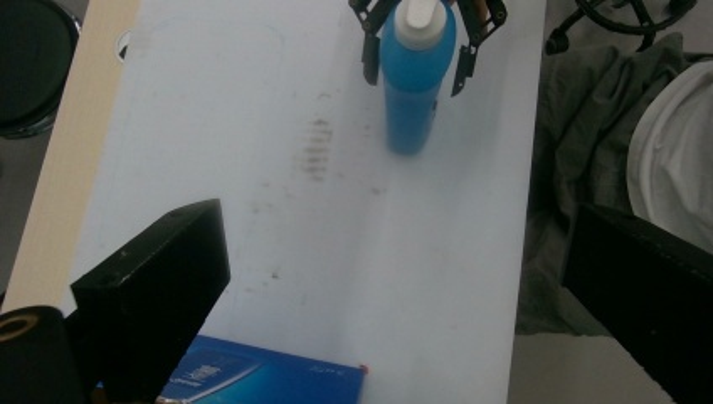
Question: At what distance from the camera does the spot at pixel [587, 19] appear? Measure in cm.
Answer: 117.0 cm

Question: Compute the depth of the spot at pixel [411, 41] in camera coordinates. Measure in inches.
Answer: 9.1 in

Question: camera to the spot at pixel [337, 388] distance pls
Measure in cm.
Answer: 32.4 cm

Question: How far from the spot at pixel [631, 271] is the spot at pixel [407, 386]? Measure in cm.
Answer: 34.5 cm

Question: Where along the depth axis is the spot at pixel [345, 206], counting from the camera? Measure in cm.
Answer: 40.7 cm

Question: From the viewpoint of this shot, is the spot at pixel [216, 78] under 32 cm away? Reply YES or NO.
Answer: NO

